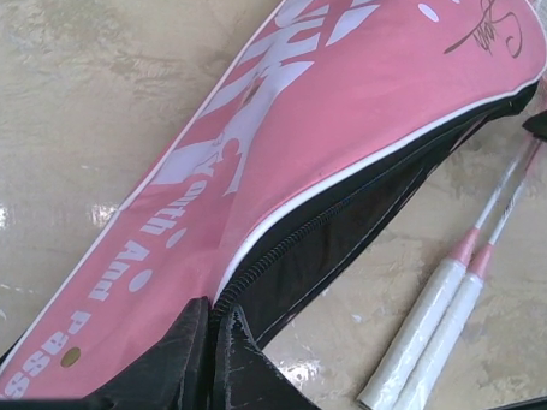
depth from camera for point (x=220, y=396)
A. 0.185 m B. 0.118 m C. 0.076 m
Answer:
C
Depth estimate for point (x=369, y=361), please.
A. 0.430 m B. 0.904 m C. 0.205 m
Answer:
A
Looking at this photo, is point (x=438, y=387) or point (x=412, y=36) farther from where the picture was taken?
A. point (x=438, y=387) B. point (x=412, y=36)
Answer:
A
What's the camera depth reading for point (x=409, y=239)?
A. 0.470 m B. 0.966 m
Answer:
A
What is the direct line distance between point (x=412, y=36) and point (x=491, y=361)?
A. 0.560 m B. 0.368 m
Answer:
B
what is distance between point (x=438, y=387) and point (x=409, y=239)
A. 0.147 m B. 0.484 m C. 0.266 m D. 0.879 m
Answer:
A
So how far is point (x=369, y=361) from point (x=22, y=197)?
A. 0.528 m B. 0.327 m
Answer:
B
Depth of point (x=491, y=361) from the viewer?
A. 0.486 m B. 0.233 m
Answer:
A
